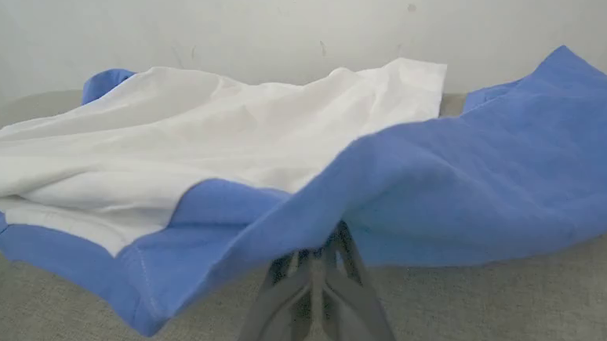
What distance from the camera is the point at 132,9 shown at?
56.6 centimetres

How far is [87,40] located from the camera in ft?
2.09

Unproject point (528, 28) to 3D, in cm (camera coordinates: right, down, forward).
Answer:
(24.4, -15.4, 40.7)

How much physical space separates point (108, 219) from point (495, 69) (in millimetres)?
437

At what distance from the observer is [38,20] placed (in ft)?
2.11

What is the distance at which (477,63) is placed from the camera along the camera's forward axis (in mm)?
451

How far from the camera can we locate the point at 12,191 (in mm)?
199

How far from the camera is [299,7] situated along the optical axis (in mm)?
481

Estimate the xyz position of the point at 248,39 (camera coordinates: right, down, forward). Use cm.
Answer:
(-7.5, -17.9, 53.6)

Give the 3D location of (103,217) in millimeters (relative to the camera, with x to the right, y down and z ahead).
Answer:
(-95, 23, 187)

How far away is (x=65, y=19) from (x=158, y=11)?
0.611 ft

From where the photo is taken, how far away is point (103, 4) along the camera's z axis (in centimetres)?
57.6

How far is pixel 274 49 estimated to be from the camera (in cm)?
53.3

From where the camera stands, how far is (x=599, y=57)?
40.0 cm
